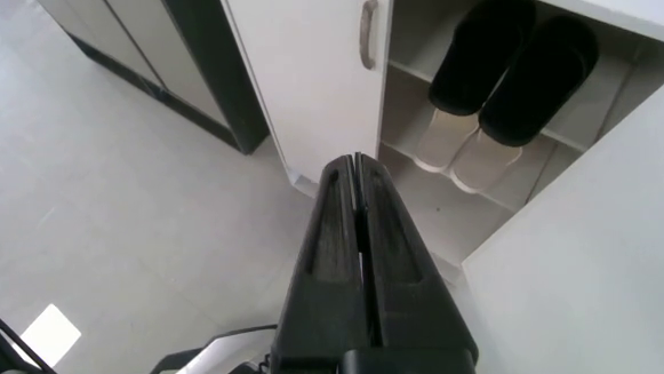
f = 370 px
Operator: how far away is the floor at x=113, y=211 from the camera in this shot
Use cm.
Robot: 122.9
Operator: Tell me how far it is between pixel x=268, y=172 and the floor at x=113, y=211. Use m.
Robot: 0.534
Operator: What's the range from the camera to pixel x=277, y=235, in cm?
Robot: 112.9
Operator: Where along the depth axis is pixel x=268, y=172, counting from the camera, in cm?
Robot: 120.6
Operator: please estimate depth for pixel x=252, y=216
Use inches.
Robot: 45.7
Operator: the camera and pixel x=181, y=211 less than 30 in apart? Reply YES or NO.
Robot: NO
